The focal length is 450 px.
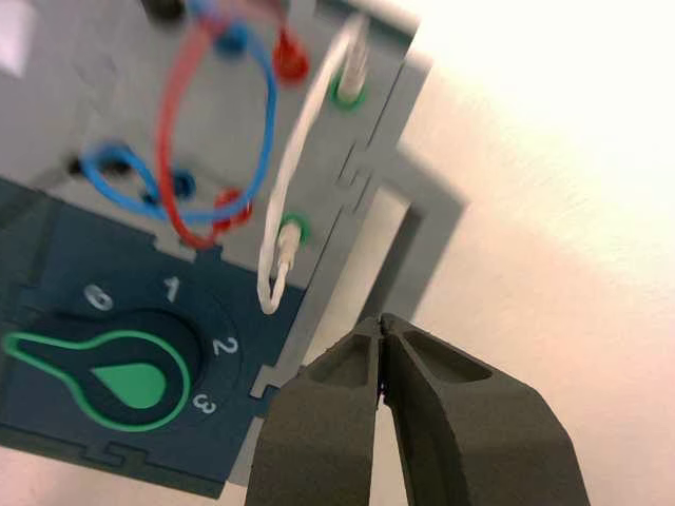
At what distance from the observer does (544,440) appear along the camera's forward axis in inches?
2.75

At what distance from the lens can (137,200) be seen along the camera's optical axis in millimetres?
178

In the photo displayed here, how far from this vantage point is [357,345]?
4.28 inches

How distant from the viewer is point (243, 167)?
0.586 ft

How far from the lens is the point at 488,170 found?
0.191 m

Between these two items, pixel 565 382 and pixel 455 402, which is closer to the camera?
pixel 455 402

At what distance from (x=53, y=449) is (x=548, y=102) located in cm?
26.2

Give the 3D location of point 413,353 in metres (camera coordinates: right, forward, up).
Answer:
(0.018, 0.102, -0.023)

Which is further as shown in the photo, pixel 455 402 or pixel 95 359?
pixel 95 359

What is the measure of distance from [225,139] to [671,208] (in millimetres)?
201

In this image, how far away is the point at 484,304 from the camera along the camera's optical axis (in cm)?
20.5

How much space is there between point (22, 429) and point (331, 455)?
0.621ft

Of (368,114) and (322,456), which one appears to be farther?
(368,114)

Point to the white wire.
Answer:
(290, 155)

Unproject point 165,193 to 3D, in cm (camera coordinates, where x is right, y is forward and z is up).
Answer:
(-6.7, 17.6, 2.3)

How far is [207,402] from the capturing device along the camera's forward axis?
7.87 inches

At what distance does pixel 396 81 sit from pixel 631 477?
0.788ft

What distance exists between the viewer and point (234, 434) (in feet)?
0.671
